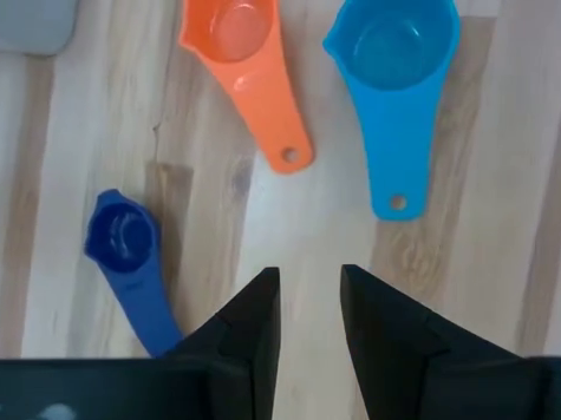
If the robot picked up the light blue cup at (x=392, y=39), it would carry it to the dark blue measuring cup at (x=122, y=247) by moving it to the left in the frame.
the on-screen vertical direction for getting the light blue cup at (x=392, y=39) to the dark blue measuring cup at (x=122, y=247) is down
